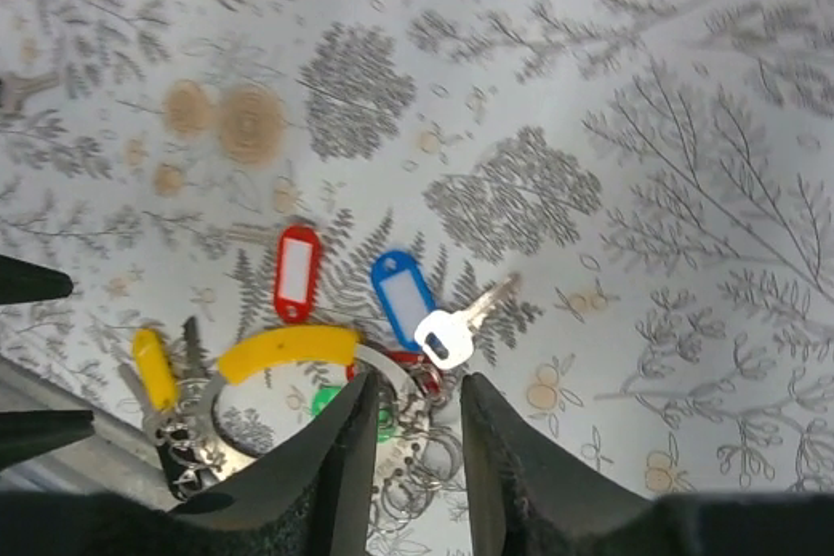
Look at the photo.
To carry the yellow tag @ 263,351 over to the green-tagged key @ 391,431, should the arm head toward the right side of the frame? Yes.
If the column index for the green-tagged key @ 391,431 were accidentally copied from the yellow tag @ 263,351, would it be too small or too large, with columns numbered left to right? Too small.
